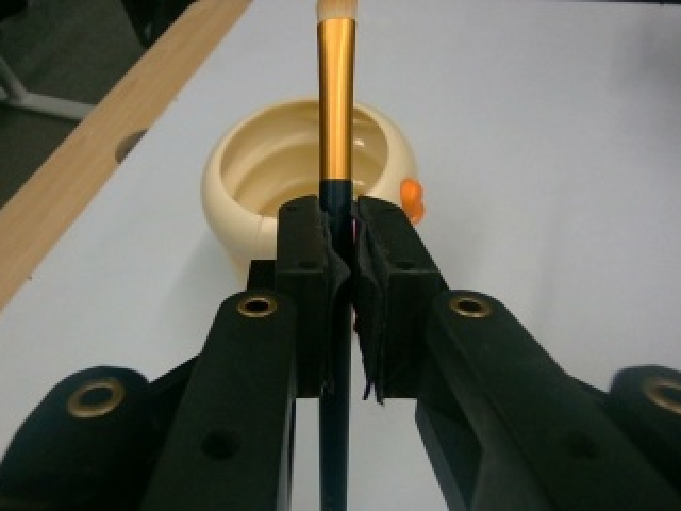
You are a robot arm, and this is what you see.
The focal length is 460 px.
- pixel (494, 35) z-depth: 42 cm
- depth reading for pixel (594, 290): 27 cm
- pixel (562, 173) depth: 32 cm
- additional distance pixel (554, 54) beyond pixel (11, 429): 15 cm
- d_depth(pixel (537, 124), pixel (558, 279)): 7 cm
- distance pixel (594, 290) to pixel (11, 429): 34 cm
